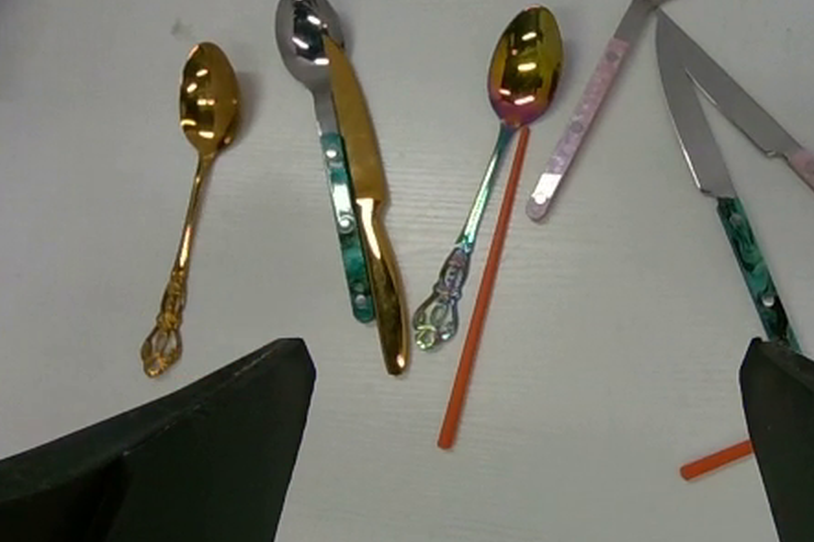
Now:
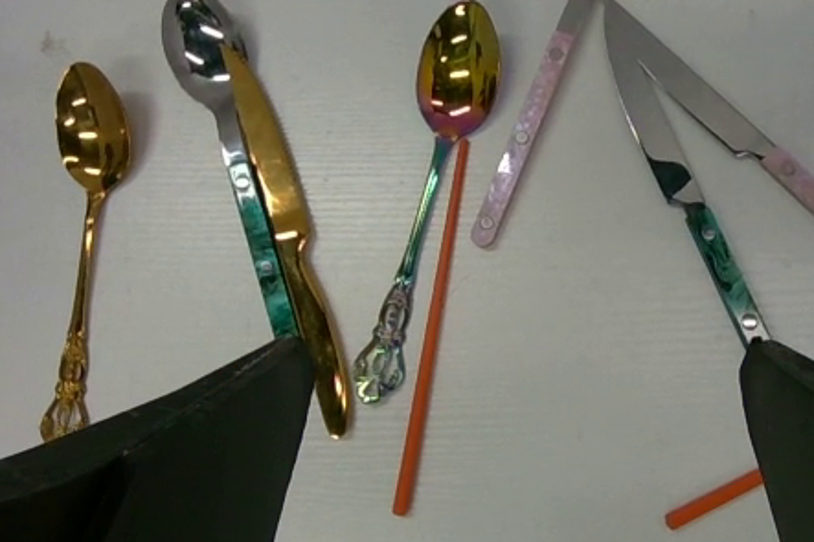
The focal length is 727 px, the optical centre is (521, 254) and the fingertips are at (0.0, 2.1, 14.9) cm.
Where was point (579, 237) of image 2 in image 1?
[620, 217]
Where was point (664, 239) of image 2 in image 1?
[696, 224]
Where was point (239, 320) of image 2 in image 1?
[318, 271]
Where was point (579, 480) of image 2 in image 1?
[605, 431]
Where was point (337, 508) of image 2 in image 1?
[391, 439]
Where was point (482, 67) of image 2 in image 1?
[548, 61]
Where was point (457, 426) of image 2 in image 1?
[499, 374]
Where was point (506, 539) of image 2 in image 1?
[535, 478]
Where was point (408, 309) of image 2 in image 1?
[466, 270]
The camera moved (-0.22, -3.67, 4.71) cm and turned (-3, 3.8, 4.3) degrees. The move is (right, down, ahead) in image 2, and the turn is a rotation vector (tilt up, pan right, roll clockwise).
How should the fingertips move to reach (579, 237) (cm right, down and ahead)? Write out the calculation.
Same point in image 1: (620, 217)
Lens distortion: small
Corrected for the turn = (620, 217) rotated by (3, -3.8, -4.3) degrees = (567, 174)
Parallax in y = 174 - 237 = -63 px
Pixels from centre = 174 - 254 = -80 px
Depth = (focal length · move down - pixels from centre · move ahead) / parallax = (727 · (-3.67) - (-80) · 4.71) / (-63) = (-2668.09 - (-376.8)) / (-63) = -2291.29 / (-63) = 36.4 cm
Right of the camera = (x - centre x) · depth / focal length = (579 - 521) · 36.4 / 727 = 2.9 cm
Down from the camera = (y - centre y) · depth / focal length = (237 - 254) · 36.4 / 727 = -0.9 cm
Offset = (right, down, depth) - fingertips = (2.9, -0.9, 36.4) - (0.0, 2.1, 14.9) = (2.9, -3.0, 21.5) cm
If I closed now, would that point be between the fingertips? no
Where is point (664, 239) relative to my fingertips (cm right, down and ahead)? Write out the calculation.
Same point in image 1: (696, 224)
Lens distortion: small
Corrected for the turn = (696, 224) rotated by (3, -3.8, -4.3) degrees = (642, 175)
Parallax in y = 175 - 239 = -64 px
Pixels from centre = 175 - 254 = -79 px
Depth = (focal length · move down - pixels from centre · move ahead) / parallax = (727 · (-3.67) - (-79) · 4.71) / (-64) = (-2668.09 - (-372.09)) / (-64) = -2296 / (-64) = 35.9 cm
Right of the camera = (x - centre x) · depth / focal length = (664 - 521) · 35.9 / 727 = 7.1 cm
Down from the camera = (y - centre y) · depth / focal length = (239 - 254) · 35.9 / 727 = -0.7 cm
Offset = (right, down, depth) - fingertips = (7.1, -0.7, 35.9) - (0.0, 2.1, 14.9) = (7.1, -2.8, 21.0) cm
If I closed now, would that point be between the fingertips? no
